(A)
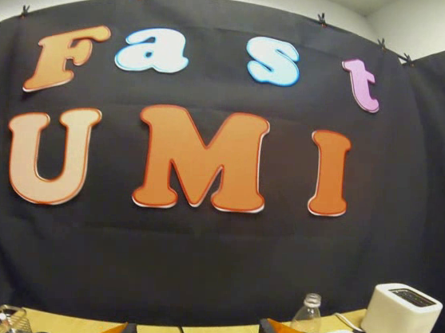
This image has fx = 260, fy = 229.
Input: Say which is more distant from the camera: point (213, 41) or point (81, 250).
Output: Point (213, 41)
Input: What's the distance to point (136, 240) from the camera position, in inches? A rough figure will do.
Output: 25 in
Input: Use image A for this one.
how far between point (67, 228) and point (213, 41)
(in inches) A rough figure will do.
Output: 33 in
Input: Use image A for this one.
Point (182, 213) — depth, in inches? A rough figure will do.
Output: 26 in
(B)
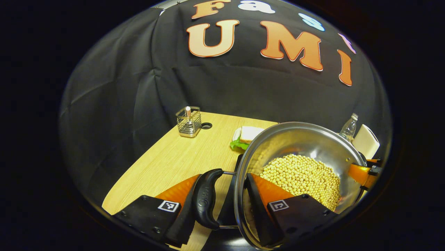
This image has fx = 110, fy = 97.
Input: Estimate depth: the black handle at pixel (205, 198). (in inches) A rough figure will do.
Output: 3 in
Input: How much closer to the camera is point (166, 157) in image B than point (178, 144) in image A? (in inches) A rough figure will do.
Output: 14 in
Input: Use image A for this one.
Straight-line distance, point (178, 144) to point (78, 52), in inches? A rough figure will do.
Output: 23 in
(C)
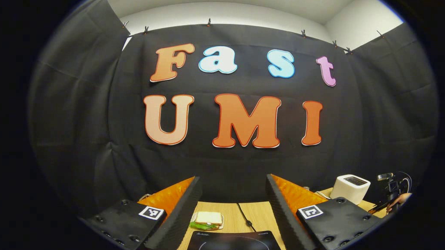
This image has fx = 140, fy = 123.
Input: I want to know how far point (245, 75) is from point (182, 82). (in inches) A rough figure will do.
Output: 15 in
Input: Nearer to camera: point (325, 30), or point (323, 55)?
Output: Point (323, 55)
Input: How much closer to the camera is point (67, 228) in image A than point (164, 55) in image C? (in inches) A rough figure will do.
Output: 8 in
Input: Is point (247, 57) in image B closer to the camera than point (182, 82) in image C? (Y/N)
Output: Y
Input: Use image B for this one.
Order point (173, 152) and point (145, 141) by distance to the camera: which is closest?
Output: Point (173, 152)
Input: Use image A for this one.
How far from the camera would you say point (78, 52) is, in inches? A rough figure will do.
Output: 29 in
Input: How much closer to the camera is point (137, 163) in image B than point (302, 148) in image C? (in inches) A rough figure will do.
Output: 16 in
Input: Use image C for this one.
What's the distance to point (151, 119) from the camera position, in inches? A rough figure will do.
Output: 29 in
